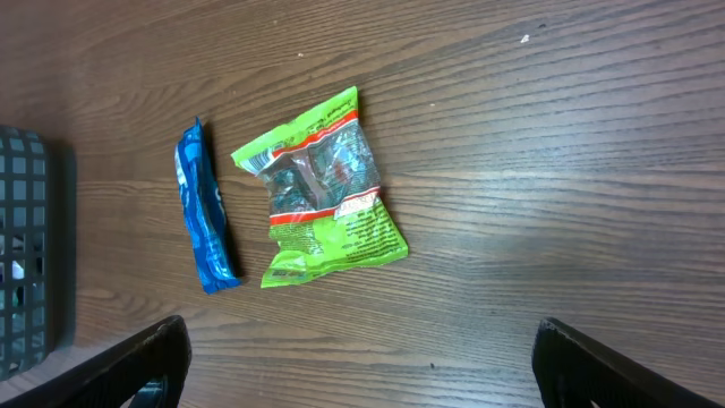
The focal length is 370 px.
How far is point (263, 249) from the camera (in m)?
0.41
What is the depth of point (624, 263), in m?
0.26
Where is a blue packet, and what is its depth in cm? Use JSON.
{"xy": [205, 217], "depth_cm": 40.0}
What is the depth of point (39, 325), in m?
0.53
